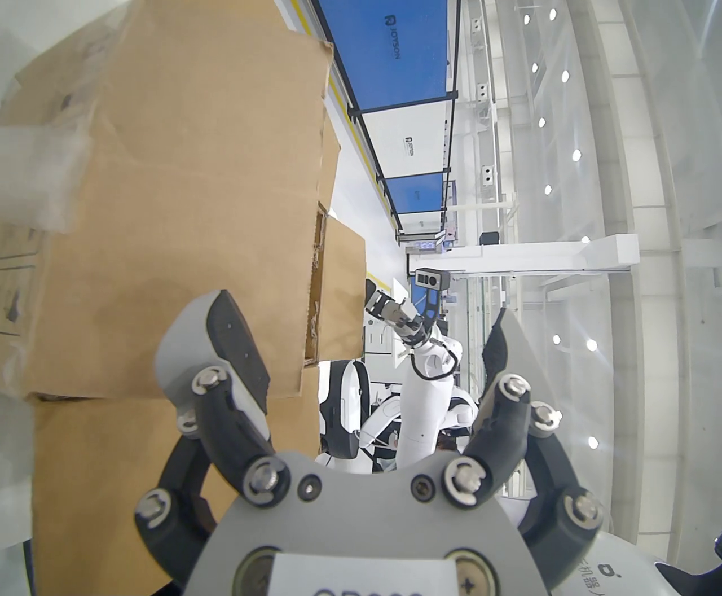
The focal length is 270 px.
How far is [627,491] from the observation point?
4.169 m

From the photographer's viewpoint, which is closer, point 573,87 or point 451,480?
point 451,480

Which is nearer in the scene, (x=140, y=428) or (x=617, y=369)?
(x=140, y=428)

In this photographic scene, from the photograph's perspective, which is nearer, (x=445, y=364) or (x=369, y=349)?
(x=445, y=364)

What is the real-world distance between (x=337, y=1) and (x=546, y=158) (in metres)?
5.792

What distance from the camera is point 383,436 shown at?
229.8cm

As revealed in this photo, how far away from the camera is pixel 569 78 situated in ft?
15.820

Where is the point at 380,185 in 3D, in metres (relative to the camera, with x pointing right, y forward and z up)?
(0.202, 4.231, 1.785)

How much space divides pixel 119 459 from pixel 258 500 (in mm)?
149

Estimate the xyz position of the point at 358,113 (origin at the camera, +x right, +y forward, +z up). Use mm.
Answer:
(-102, 2823, 1981)

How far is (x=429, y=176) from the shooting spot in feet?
13.136

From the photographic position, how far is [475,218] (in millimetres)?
6276

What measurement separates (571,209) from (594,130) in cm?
144.6

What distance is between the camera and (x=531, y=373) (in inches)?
3.53

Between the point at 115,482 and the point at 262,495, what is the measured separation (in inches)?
5.98

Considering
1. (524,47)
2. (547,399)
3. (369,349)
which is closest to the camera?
(547,399)

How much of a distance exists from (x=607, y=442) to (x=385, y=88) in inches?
257.64

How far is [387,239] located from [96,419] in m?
4.964

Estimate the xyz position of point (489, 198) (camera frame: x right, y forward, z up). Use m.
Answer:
(2.724, 5.996, 2.250)

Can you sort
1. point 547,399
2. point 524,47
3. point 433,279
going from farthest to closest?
point 524,47
point 433,279
point 547,399

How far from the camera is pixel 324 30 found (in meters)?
2.029

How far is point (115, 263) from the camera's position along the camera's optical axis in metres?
0.127

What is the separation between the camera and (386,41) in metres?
2.116
